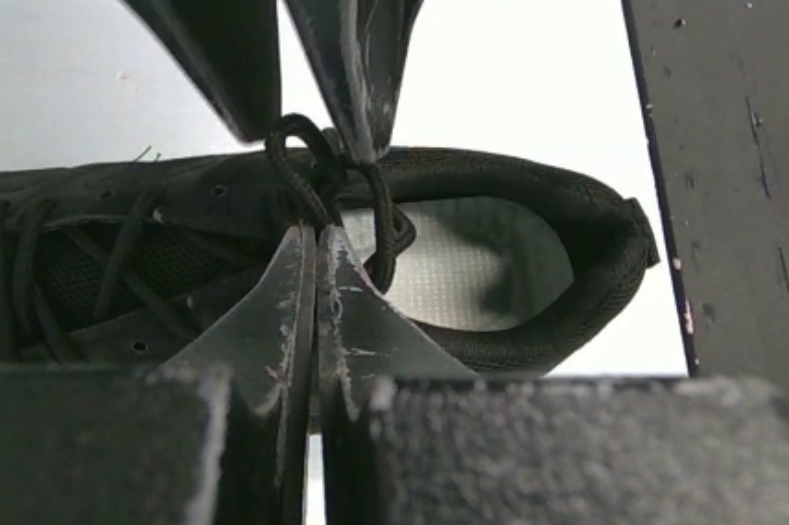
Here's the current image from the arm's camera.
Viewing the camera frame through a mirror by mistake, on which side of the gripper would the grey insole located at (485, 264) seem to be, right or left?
left
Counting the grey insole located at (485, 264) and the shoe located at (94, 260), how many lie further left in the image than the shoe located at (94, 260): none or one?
none
